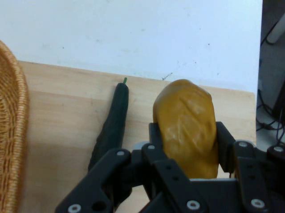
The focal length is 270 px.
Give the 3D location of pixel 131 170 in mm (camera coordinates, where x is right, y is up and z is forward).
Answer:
(-6, -34, 141)

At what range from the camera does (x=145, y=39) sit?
0.449 m

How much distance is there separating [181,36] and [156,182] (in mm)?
374

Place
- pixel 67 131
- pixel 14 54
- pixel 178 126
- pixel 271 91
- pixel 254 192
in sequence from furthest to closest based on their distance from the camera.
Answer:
pixel 271 91 > pixel 14 54 > pixel 67 131 > pixel 178 126 > pixel 254 192

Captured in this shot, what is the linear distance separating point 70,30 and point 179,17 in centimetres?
18.4

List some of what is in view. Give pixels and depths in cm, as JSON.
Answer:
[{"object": "cucumber", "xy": [111, 128], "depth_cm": 34.1}, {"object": "potato", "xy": [187, 124], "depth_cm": 17.6}, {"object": "board", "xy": [58, 115], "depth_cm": 37.5}]

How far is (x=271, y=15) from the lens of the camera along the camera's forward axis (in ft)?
4.726

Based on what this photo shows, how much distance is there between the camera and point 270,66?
1364 mm

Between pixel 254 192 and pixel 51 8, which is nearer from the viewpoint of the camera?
pixel 254 192

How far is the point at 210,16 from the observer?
1.553 feet

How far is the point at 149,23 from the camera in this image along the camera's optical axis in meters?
0.460

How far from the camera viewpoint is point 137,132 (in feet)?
1.223

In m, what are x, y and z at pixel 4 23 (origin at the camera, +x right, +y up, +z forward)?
(-0.225, 0.135, 0.441)

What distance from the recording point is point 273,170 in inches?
5.54

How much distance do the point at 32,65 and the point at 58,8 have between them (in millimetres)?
122

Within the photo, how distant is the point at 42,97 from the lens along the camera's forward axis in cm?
38.3

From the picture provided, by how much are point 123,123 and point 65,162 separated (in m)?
0.090

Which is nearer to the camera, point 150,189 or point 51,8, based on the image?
point 150,189
